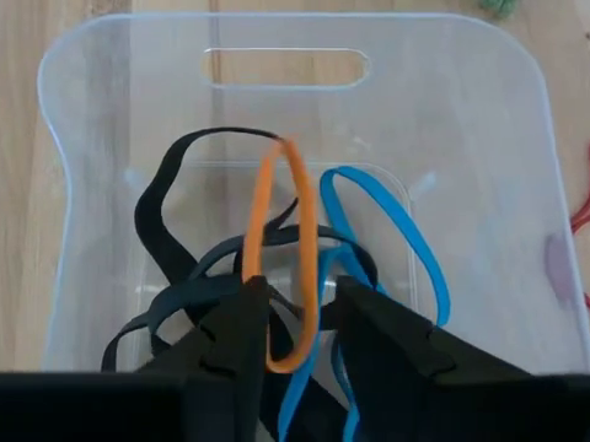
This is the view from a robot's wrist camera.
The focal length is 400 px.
* **depth difference (pixel (5,307) farther than pixel (395,407)):** 9.0 cm
* **pixel (26,273) depth from viewpoint:** 16.6 cm
* **pixel (414,152) camera range:** 19.3 cm
* **camera range to pixel (112,30):** 20.2 cm
* **real distance pixel (449,66) to pixel (448,339):** 17.5 cm
* **pixel (414,152) to pixel (5,307) dist:** 19.7 cm
